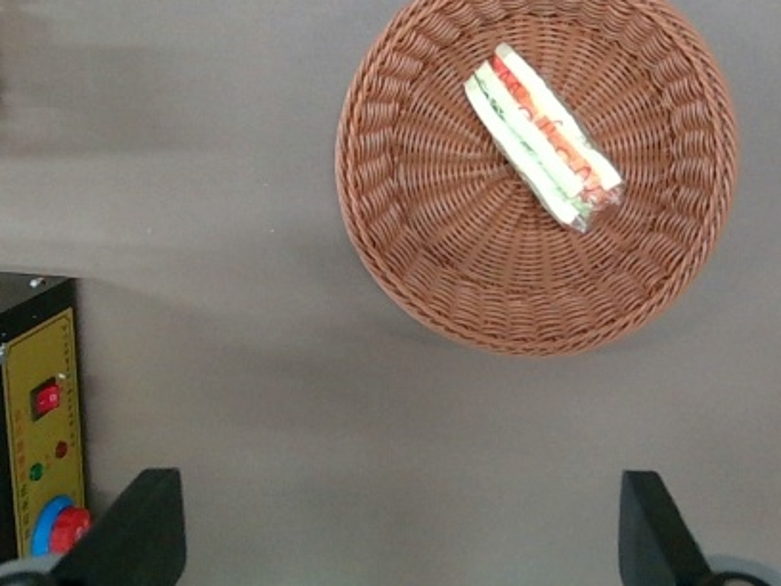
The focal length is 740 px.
If we want the gripper closer to the sandwich, do we nudge it right or left?
Right.

Would the gripper fingertips be able to reach the round reddish-brown wicker basket located at (418, 194) by moving at most 20 centimeters in a straight line? Yes or no?
No.

